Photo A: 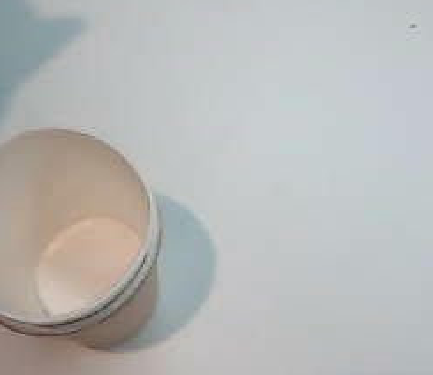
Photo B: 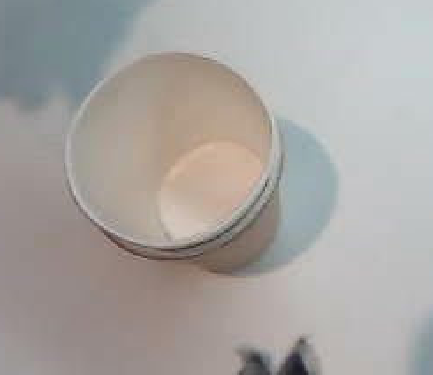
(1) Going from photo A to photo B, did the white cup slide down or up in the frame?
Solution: up
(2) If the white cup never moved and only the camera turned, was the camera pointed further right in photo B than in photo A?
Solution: no
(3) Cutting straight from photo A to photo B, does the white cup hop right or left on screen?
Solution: right
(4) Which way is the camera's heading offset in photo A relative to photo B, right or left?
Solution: right
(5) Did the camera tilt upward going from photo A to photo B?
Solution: no
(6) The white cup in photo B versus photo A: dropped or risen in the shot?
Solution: risen
